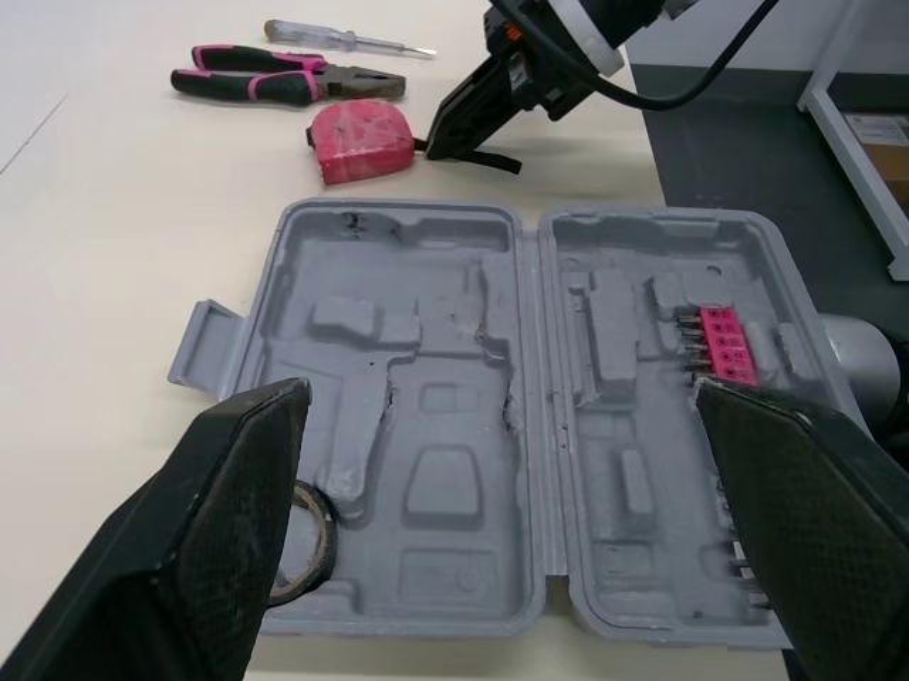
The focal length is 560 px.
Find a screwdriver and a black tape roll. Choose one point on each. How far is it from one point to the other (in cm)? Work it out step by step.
Screwdriver: at (281, 31), depth ≈ 41.4 cm
Black tape roll: at (310, 500), depth ≈ 19.3 cm
Gap across the image ≈ 29.5 cm
Depth gap = 41.4 − 19.3 = 22.1 cm
Distance = √(gap across the image² + depth gap²) = √(29.5² + 22.1²) = 36.9 cm
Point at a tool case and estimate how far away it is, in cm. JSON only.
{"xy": [506, 436], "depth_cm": 22.0}
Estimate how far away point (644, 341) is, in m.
0.241
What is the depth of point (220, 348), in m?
0.220
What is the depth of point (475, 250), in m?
0.280
